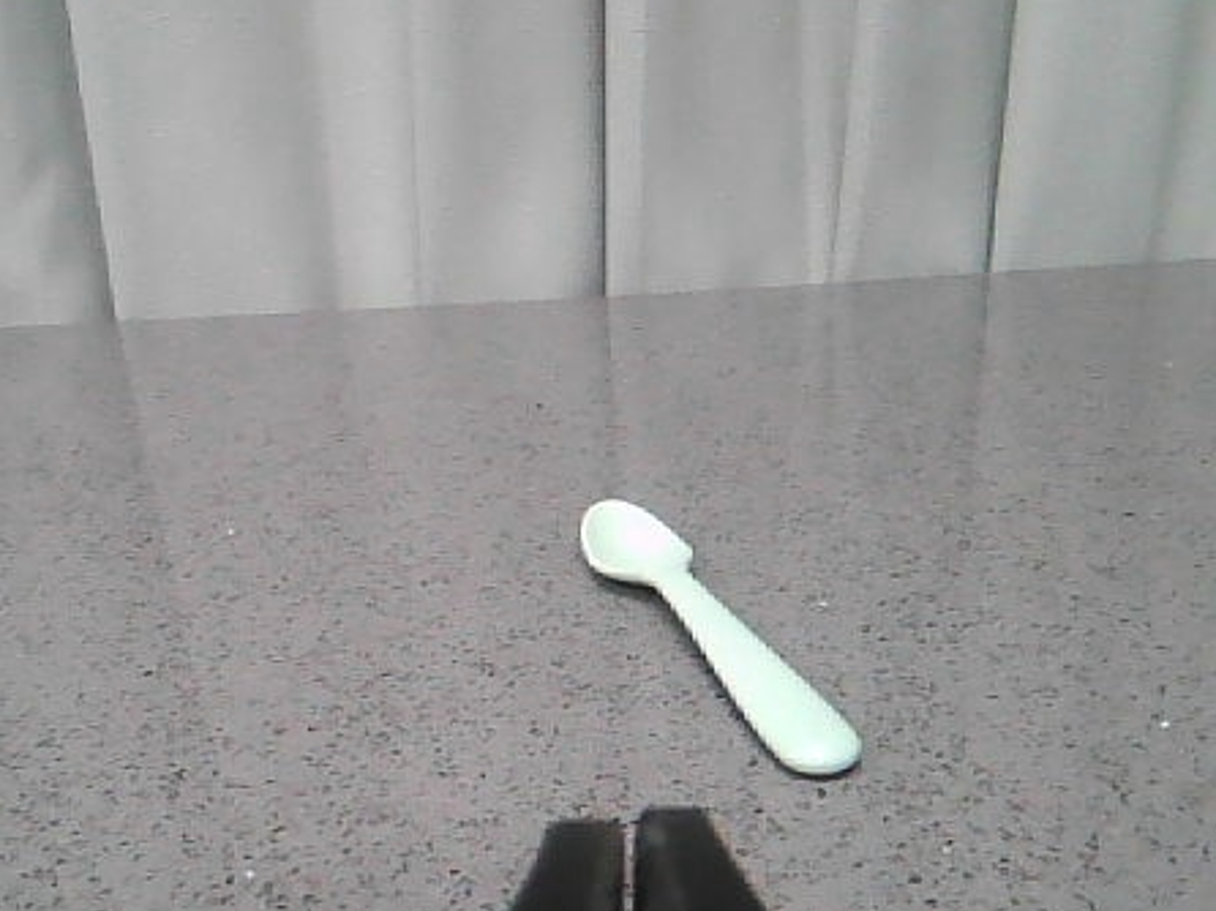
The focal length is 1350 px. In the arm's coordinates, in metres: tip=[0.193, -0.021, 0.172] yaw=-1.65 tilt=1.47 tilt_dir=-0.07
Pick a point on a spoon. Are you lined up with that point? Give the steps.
Spoon: pixel (718, 636)
Where the gripper would land if it went straight down: below the image
Error right in the image ≈ 0.030 m
Error up in the image ≈ 0.228 m
Image right, in the arm's axes = (cos(yaw), sin(yaw)) = (cos(-1.65), sin(-1.65)) = (-0.079, -0.997)
Image up, in the arm's axes = (-sin(yaw), cos(yaw)) = (0.997, -0.079)
Move = error right · image right + error up · image up = 0.030 · (-0.079, -0.997) + 0.228 · (0.997, -0.079) = (0.225, -0.048) m
New position = tip + move = (0.193, -0.021) + (0.225, -0.048) = (0.418, -0.069) m
Distance to move = √(0.225² + (-0.048)²) = 0.230 m
Lined up (within 0.02 m)? 0.230 ≥ 0.02, so no
